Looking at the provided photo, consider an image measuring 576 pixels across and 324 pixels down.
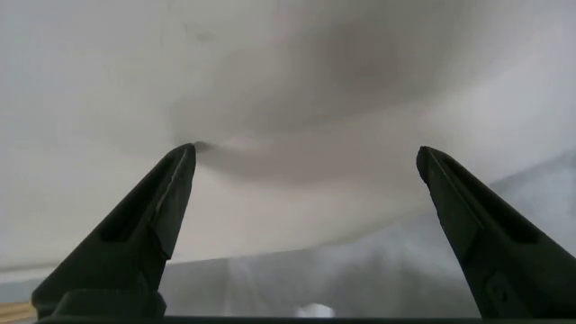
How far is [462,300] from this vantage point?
0.534 m

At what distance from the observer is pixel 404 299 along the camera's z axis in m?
0.583

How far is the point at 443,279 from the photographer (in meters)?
0.553

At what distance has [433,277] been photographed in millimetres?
558

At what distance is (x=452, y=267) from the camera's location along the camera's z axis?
1.799ft
